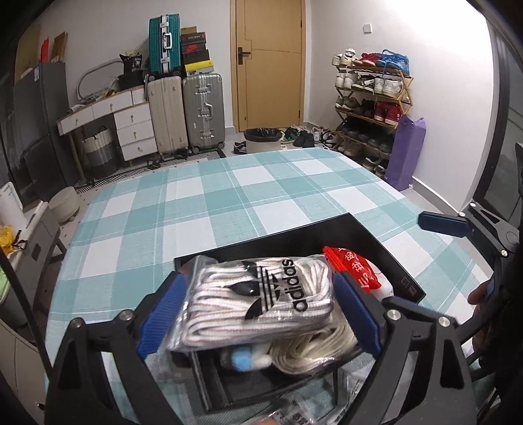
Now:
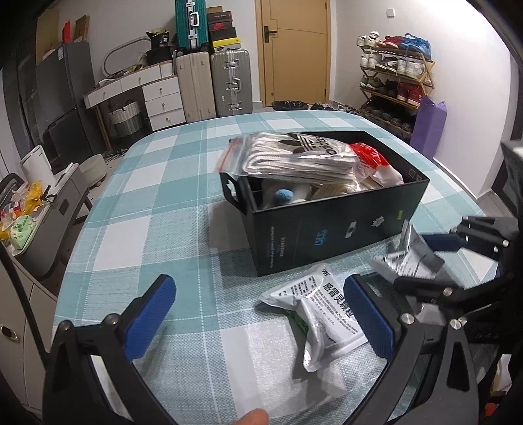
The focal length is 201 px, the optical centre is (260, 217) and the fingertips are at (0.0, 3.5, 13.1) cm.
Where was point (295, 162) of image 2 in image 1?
[249, 326]
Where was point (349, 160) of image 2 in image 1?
[325, 310]
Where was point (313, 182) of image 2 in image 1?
[276, 338]
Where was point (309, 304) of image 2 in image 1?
out of view
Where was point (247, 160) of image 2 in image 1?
[186, 326]
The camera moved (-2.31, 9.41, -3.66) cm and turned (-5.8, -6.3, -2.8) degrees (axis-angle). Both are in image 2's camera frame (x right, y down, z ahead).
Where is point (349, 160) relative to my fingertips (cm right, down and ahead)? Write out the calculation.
Match in image 1: (325, 310)
Lens distortion: too large to triangulate
Estimated depth ≈ 14.7 cm
Right of the camera ≈ 7.2 cm
Down from the camera ≈ -4.7 cm
From the fingertips = (right, down, depth) − fingertips = (7.2, -4.7, 14.7) − (0.0, 3.5, 13.1) = (7.2, -8.2, 1.6) cm
Between the fingers? no
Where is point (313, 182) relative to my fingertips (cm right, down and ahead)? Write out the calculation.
Match in image 1: (276, 338)
Lens distortion: too large to triangulate
Estimated depth ≈ 15.5 cm
Right of the camera ≈ 4.2 cm
Down from the camera ≈ -2.8 cm
From the fingertips = (right, down, depth) − fingertips = (4.2, -2.8, 15.5) − (0.0, 3.5, 13.1) = (4.2, -6.3, 2.4) cm
Between the fingers? no
